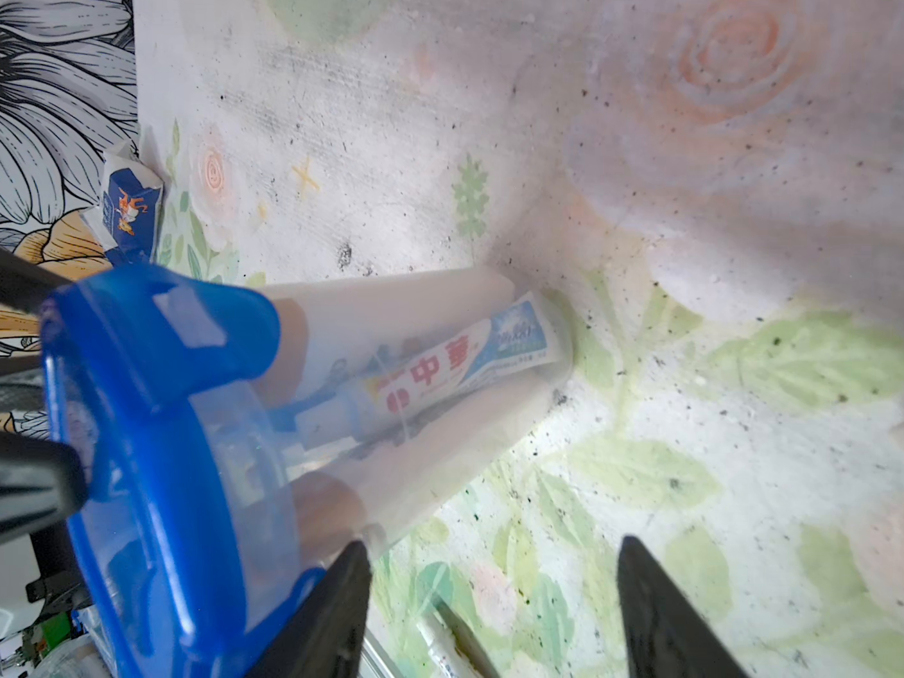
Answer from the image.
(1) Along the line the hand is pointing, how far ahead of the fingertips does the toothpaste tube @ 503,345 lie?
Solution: 0.075m
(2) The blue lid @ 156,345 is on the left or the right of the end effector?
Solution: left
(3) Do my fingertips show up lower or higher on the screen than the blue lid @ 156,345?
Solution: lower
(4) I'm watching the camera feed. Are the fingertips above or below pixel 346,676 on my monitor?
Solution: above
